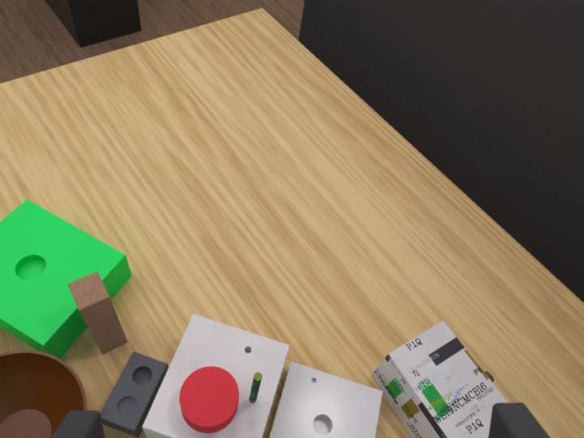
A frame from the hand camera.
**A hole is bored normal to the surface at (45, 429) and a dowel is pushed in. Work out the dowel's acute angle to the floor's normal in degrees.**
0°

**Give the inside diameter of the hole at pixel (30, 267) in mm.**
27 millimeters

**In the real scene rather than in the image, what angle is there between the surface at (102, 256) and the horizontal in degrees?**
0°

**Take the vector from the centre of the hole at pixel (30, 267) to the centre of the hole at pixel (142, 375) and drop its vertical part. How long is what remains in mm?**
148 millimeters

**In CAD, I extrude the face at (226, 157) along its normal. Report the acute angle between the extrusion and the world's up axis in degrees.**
0°

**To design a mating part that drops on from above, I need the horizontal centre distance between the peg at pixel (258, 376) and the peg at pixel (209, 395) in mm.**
35 millimeters

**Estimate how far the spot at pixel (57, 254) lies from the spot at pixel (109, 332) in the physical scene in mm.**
98 millimeters

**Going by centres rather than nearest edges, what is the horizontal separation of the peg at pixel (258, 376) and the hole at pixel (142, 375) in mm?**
100 millimeters

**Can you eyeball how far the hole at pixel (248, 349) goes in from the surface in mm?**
9 millimeters

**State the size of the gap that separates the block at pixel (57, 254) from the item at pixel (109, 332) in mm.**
7 millimeters

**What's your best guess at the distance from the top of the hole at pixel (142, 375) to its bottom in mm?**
9 millimeters

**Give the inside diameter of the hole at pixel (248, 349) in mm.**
6 millimeters

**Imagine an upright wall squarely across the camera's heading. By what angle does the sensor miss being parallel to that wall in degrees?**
54°

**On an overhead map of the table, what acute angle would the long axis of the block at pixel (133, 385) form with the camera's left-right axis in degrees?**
72°

